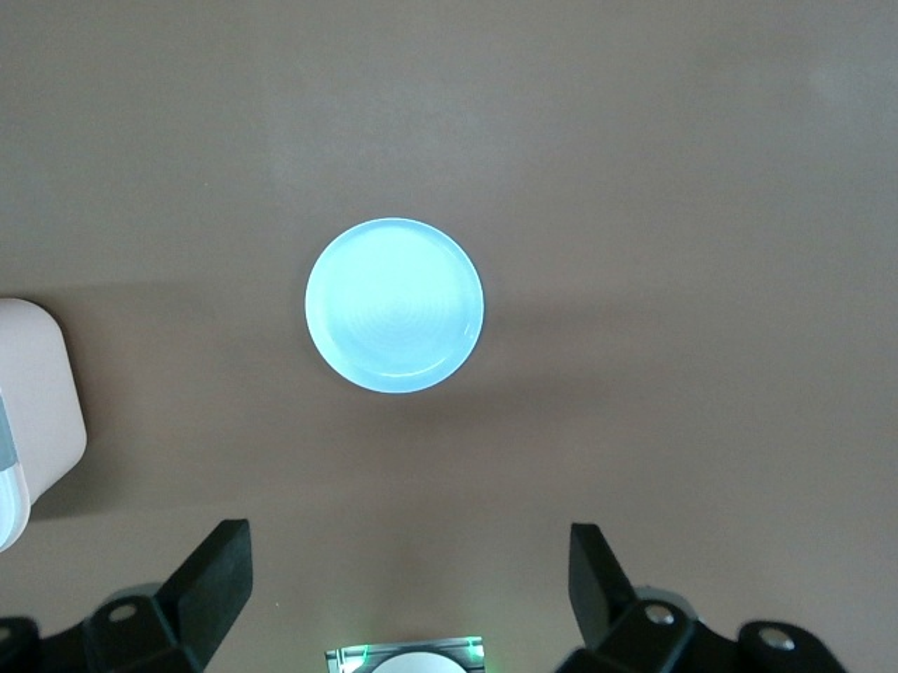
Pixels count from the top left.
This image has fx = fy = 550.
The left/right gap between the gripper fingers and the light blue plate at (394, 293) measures 4.6 cm to the left.
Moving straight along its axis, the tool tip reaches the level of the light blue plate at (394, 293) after 41.9 cm.
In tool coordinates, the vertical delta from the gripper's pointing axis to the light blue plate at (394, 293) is 5.9 cm up.
